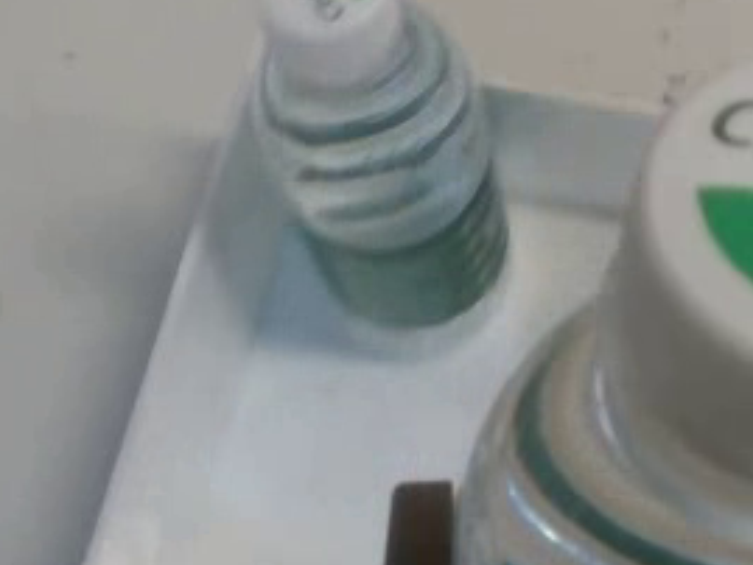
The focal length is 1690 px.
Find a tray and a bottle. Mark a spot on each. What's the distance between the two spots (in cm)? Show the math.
Tray: at (275, 426), depth ≈ 54.0 cm
Bottle: at (368, 110), depth ≈ 40.7 cm
Difference across the image ≈ 9.4 cm
Depth difference = 54.0 - 40.7 = 13.3 cm
Total distance = √(difference across the image² + depth difference²) = √(9.4² + 13.3²) = 16.3 cm
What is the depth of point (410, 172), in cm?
42.9
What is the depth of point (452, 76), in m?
0.423
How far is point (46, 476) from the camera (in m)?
0.548
